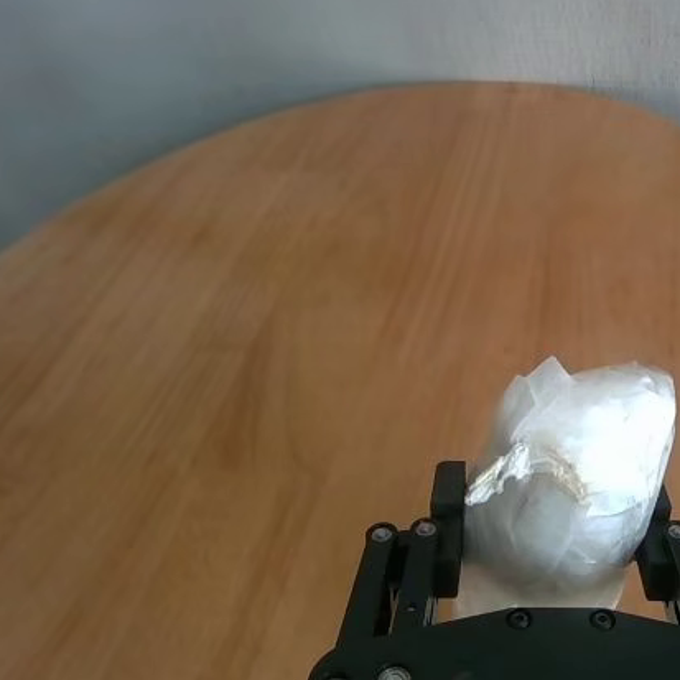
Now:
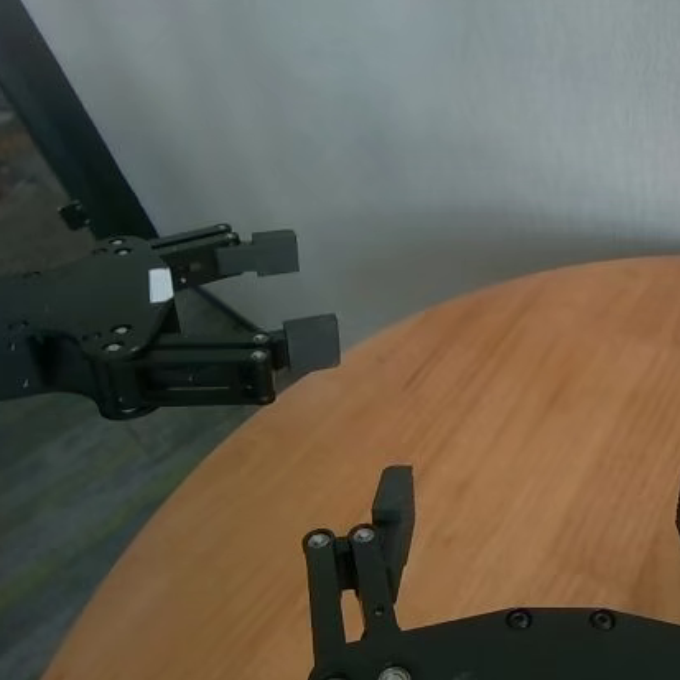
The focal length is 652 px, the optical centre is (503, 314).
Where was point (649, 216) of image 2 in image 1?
[297, 75]
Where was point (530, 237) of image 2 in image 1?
[214, 125]
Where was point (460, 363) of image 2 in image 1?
[118, 229]
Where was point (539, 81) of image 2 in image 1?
out of view
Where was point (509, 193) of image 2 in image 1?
[178, 83]
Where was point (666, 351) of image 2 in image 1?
[297, 176]
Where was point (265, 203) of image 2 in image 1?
out of view
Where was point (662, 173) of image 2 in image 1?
[291, 29]
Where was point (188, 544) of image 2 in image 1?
out of view
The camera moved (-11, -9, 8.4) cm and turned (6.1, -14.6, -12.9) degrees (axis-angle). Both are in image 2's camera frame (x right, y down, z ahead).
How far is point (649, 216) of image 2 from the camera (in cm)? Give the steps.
Match in image 1: (297, 75)
Lens distortion: small
Corrected for the turn = (297, 75) rotated by (-6.1, 14.6, 12.9) degrees = (518, 139)
Disparity in x = 518 - 649 = -131 px
Pixels from centre = 518 - 503 = 15 px
Depth = (focal length * move right - pixels from centre * move ahead) / disparity = (652 * (-11) - 15 * 8.4) / (-131) = (-7172 - 126) / (-131) = -7298 / (-131) = 55.7 cm
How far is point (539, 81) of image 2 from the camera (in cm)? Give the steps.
Match in image 1: out of view, so can't triangulate
Depth ≈ 55.7 cm
